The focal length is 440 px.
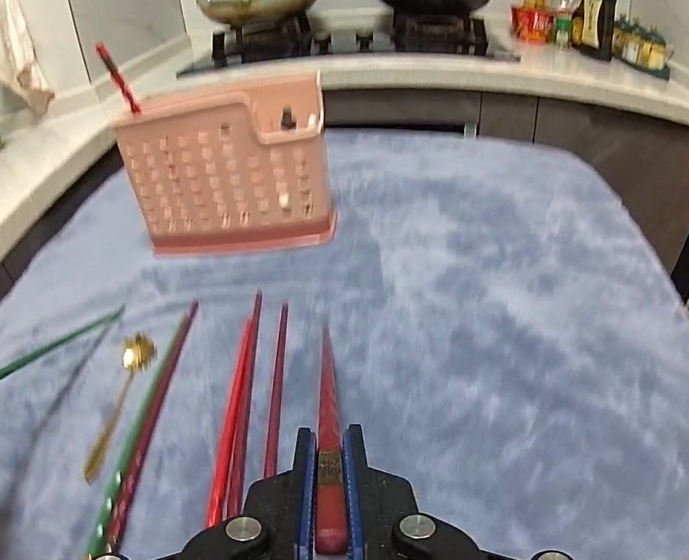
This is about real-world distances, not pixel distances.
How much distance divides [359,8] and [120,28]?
0.698m

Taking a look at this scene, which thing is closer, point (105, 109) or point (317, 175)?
point (317, 175)

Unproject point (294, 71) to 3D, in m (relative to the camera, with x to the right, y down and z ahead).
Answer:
(-0.093, -0.405, 0.784)

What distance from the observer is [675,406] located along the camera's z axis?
9.07 inches

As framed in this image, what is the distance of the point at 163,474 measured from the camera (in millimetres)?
237

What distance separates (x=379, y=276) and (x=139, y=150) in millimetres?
237

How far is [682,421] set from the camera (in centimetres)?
22.1

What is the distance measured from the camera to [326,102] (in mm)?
832

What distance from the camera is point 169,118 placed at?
330 mm

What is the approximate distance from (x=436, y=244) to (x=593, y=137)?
685 millimetres

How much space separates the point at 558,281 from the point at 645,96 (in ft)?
2.353

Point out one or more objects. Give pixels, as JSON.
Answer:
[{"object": "dark red chopstick", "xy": [329, 396]}]

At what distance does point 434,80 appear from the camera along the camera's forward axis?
774mm

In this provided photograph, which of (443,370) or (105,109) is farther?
(105,109)

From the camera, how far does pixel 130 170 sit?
36.7cm

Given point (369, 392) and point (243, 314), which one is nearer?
point (369, 392)

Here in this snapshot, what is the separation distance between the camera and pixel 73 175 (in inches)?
23.60

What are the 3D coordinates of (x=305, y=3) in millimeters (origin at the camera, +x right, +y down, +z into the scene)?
(-88, -686, 932)
